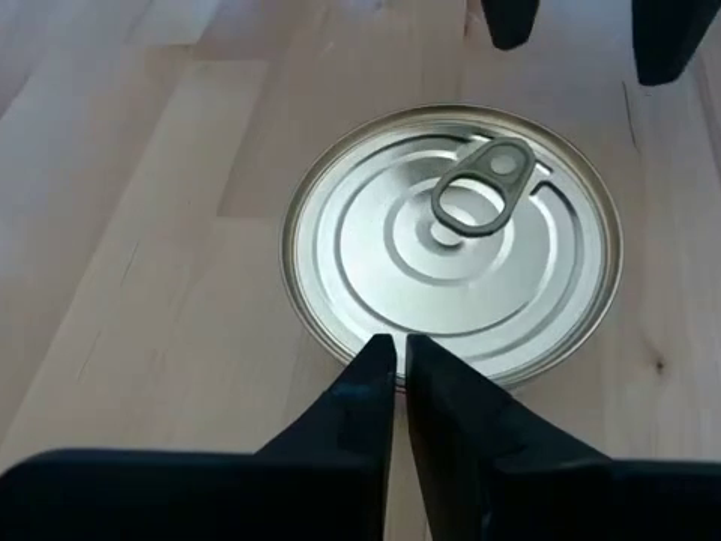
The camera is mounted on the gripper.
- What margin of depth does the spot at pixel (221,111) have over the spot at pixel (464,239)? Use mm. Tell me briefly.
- About 90 millimetres further away.
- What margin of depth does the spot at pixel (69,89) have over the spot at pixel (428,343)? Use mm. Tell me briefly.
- About 123 millimetres further away.
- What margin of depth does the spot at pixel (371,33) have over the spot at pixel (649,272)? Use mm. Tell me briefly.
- About 70 millimetres further away.
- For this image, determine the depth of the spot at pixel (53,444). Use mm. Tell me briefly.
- Roughly 142 millimetres.
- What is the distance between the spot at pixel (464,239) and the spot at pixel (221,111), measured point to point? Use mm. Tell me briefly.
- Roughly 137 millimetres.
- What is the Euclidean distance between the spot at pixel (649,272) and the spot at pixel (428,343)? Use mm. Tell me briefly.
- Looks like 90 millimetres.
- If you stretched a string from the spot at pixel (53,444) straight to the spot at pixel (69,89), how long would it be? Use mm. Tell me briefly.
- Just about 167 millimetres.
